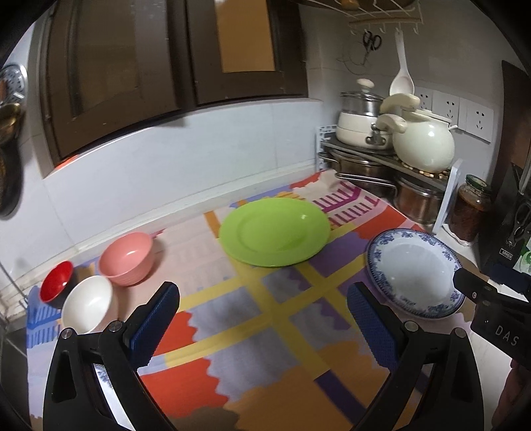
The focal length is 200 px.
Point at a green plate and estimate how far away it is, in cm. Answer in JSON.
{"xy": [274, 232], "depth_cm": 40.9}
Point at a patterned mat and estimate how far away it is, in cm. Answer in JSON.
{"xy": [232, 332], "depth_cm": 24.7}
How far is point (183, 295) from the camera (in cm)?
30.2
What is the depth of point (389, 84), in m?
0.35
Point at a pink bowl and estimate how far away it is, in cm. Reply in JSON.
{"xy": [128, 259], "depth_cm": 35.3}
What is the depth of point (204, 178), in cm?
46.1
